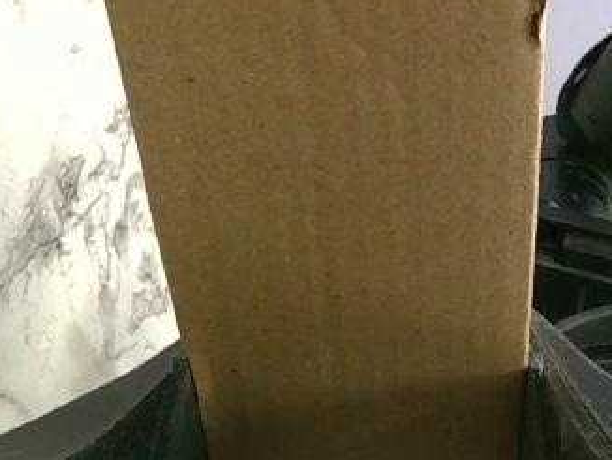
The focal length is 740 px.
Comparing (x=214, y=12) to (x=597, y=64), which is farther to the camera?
(x=597, y=64)

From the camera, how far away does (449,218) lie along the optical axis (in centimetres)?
9.5

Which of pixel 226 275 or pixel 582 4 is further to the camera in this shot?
pixel 582 4

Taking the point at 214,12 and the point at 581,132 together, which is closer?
the point at 214,12

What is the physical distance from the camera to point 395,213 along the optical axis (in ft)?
0.31

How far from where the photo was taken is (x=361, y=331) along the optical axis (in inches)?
4.09

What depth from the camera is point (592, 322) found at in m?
0.27

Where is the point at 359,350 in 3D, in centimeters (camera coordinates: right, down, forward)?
(0.8, 1.7, 10.5)

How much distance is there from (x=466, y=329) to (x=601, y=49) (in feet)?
0.91

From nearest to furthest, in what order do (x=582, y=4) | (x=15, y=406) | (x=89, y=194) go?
(x=15, y=406) < (x=89, y=194) < (x=582, y=4)

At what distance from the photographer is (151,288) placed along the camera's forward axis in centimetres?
48.0

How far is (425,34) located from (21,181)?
310mm

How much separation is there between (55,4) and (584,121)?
0.970 feet

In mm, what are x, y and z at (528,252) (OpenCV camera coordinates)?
(30, 3, 96)

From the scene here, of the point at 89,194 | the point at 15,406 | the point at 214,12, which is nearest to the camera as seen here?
the point at 214,12

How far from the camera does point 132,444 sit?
8.8 cm

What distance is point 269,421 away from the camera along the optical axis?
0.11 m

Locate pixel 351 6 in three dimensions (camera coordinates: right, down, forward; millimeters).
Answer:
(5, -26, 84)

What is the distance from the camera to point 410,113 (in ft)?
0.29

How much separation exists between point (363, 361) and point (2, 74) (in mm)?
310

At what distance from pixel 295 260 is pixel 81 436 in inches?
1.31

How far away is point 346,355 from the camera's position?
106 millimetres

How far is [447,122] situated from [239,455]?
6.1 centimetres
